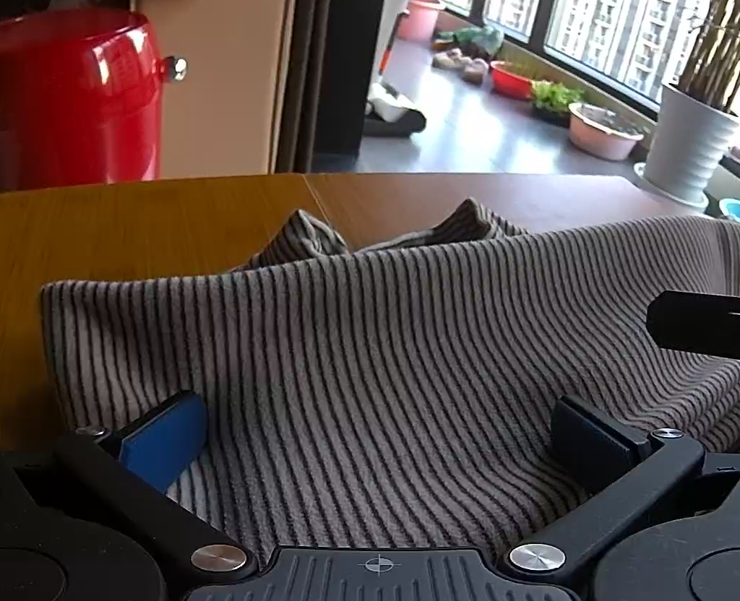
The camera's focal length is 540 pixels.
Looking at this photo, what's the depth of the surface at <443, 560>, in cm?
6.3 cm
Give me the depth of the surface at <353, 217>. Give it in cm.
27.5 cm
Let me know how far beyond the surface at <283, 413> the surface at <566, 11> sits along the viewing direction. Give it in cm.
232.8 cm
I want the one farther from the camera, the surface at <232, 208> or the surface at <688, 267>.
the surface at <232, 208>
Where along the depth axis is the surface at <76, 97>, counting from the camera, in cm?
44.2 cm
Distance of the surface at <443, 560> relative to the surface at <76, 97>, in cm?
53.0 cm
